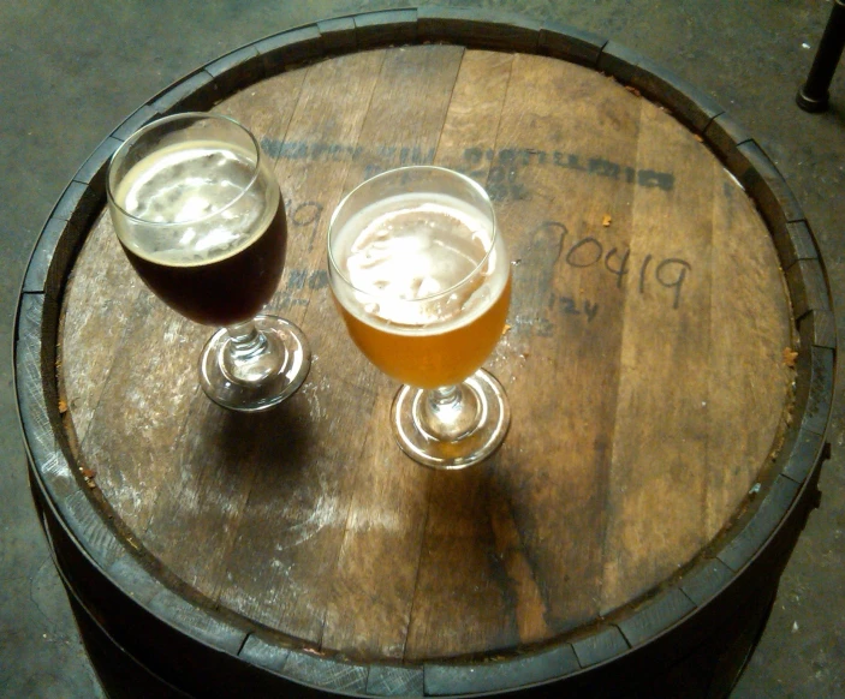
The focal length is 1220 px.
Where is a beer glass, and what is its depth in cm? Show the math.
Location: (210, 248)
Edge pixels: (162, 120), (271, 406)
Apparent size = √((271 - 162)² + (406 - 120)²) = 306 px
Real size ≈ 15.4 cm
Depth = focal length × real size / apparent size = 1220 × 15.4 / 306 = 61.4 cm
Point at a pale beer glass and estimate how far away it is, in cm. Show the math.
Location: (427, 305)
Edge pixels: (398, 171), (460, 466)
Apparent size = √((460 - 398)² + (466 - 171)²) = 301 px
Real size ≈ 14.3 cm
Depth = focal length × real size / apparent size = 1220 × 14.3 / 301 = 58.0 cm
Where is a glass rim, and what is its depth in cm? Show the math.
Location: (394, 172)
Edge pixels: (328, 254), (495, 213)
Apparent size = √((495 - 328)² + (254 - 213)²) = 172 px
Real size ≈ 7.8 cm
Depth = focal length × real size / apparent size = 1220 × 7.8 / 172 = 55.3 cm
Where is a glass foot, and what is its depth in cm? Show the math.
Location: (452, 423)
Edge pixels: (393, 434), (510, 411)
Apparent size = √((510 - 393)² + (434 - 411)²) = 119 px
Real size ≈ 6.3 cm
Depth = focal length × real size / apparent size = 1220 × 6.3 / 119 = 64.6 cm
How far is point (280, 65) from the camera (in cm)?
78.5
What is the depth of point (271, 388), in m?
0.66
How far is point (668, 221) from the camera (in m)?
0.70
